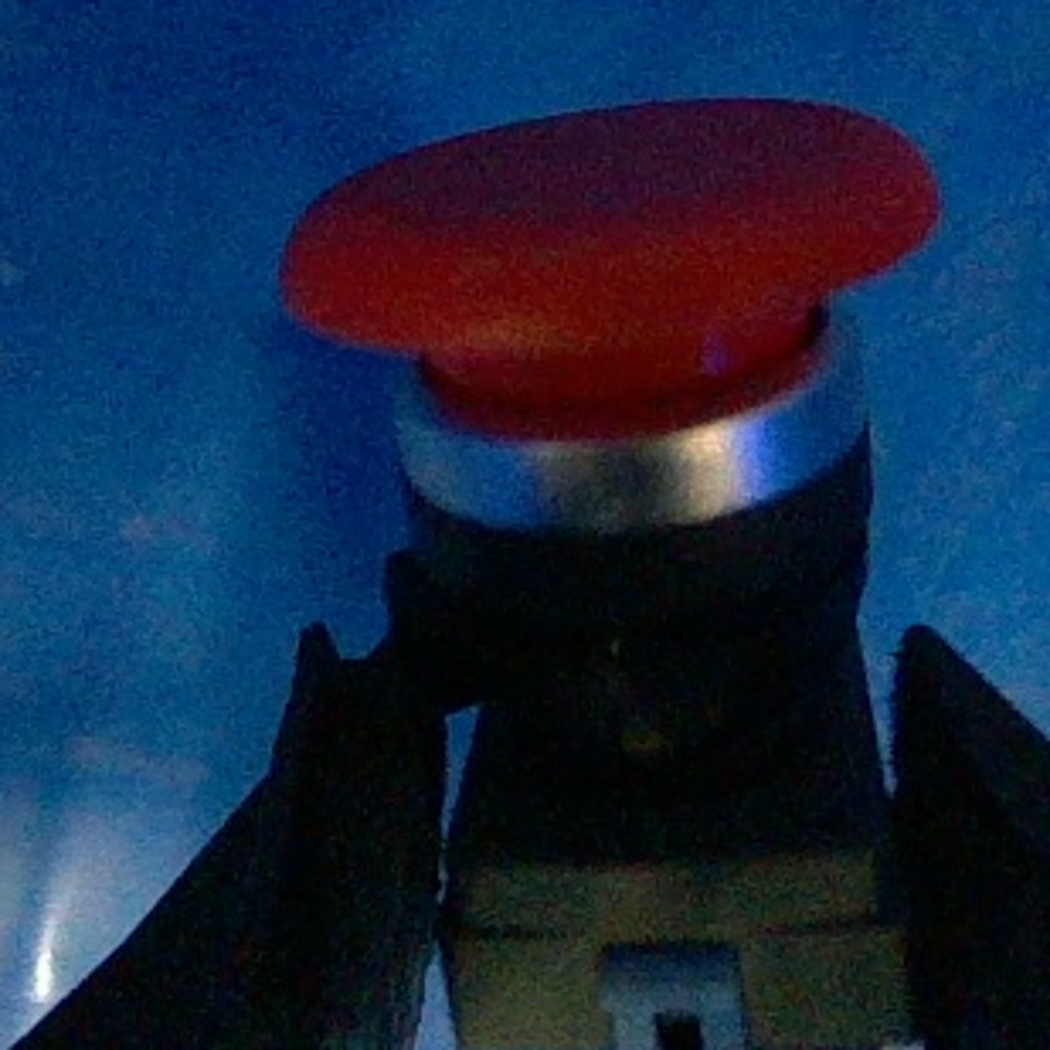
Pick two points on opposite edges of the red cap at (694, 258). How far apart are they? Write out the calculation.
Real span ~ 4.1 cm
Edge pixels: (289, 306), (930, 231)
Span in the image = sqrt((930 - 289)**2 + (306 - 231)**2) = 645 px
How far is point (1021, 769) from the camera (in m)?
0.079
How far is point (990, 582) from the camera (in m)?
0.163
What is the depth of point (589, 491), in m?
0.079
